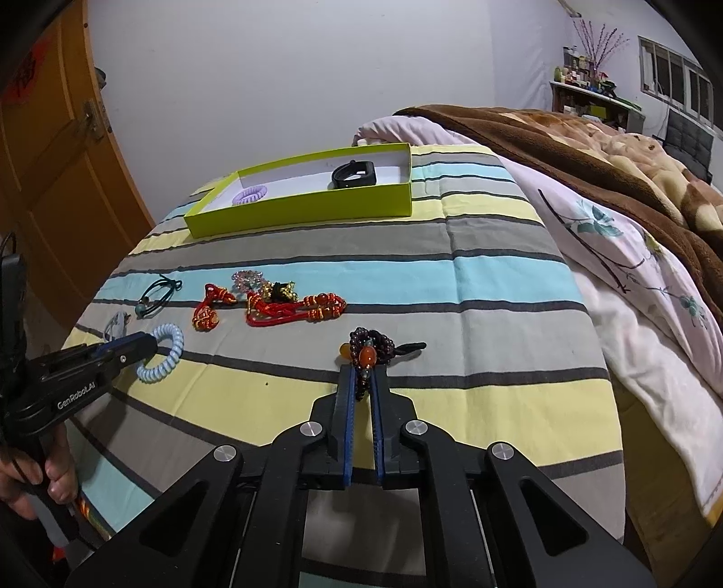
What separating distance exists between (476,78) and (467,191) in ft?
5.43

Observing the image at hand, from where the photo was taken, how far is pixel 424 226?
0.775 ft

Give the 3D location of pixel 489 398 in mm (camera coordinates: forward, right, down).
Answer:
(126, 67, 49)

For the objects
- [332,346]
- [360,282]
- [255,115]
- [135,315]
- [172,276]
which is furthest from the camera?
[255,115]

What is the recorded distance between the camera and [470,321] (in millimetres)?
161

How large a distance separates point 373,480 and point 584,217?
41.6cm

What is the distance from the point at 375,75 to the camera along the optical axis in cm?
104.6

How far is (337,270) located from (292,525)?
0.19 m

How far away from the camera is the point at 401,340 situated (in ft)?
0.53

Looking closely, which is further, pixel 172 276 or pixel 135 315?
pixel 172 276

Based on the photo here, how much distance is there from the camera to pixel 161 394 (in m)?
0.16

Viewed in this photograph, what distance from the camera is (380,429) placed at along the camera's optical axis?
74 millimetres

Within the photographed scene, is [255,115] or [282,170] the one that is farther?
[255,115]

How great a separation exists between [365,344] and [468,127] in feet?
2.07

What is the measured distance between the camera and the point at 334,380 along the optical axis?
15.1 centimetres

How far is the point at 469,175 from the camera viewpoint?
0.30m

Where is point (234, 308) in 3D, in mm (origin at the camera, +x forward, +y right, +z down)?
(207, -100, 4)
